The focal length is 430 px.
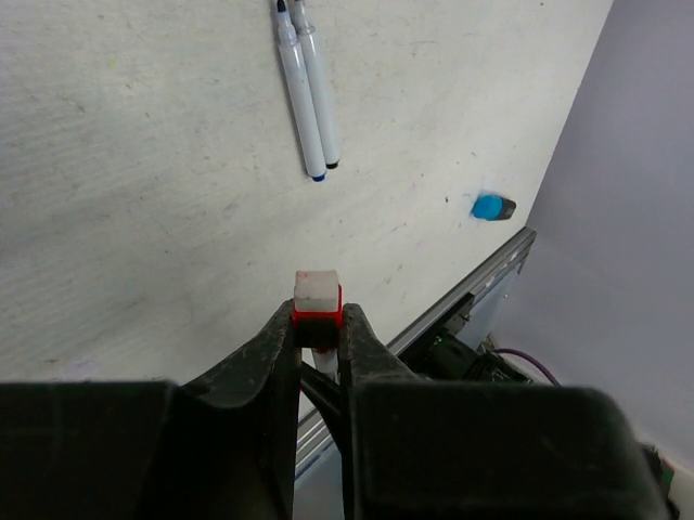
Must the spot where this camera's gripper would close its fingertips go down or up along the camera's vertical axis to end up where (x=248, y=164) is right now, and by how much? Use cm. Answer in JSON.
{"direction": "up", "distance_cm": 6.2}

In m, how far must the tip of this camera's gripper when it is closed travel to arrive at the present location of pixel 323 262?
0.131

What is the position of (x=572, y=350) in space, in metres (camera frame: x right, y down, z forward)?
(0.411, 0.152, 0.744)

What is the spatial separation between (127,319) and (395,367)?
14.2 centimetres

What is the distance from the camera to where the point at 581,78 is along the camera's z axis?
0.498 meters

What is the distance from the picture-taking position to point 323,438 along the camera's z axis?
0.447 metres

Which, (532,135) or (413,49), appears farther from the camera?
(532,135)

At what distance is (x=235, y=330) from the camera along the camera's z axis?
9.68 inches

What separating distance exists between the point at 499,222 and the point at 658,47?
252 mm

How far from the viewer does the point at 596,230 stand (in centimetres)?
61.3

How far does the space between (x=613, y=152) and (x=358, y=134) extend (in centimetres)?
46.8

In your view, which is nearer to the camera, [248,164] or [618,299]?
[248,164]

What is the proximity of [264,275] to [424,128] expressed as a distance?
0.494 feet

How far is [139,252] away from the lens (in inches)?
6.82

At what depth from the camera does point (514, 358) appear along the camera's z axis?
0.824m

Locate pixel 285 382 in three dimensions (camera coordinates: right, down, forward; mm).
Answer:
(-11, 26, 92)

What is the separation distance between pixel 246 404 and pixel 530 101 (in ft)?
1.455

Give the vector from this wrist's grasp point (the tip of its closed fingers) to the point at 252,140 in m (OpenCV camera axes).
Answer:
(-0.033, -0.072, 0.039)

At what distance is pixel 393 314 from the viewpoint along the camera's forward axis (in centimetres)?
41.6

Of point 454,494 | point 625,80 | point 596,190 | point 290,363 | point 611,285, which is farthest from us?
point 611,285

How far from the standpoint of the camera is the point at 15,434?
0.032 m

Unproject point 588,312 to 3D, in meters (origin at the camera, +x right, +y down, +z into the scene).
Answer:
(0.407, 0.079, 0.688)

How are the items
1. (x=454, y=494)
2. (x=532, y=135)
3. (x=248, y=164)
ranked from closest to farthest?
(x=454, y=494) < (x=248, y=164) < (x=532, y=135)

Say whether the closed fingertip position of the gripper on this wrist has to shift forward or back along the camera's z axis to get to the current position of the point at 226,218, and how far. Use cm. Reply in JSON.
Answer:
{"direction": "forward", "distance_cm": 5.0}

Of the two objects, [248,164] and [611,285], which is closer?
[248,164]

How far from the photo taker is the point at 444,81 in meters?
0.280

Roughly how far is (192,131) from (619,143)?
56.9 centimetres
